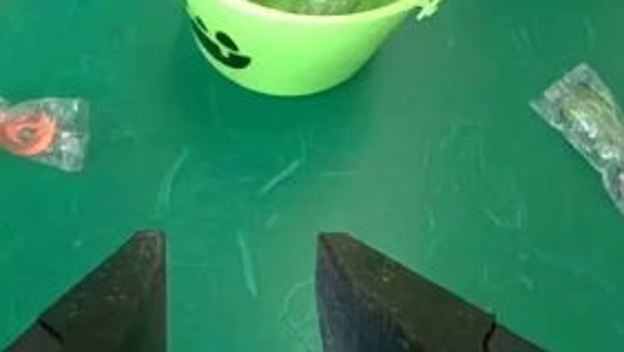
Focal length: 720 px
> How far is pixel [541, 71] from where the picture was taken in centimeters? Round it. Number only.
42
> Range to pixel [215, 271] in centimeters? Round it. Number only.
37
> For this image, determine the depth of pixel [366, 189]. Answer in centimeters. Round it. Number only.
39
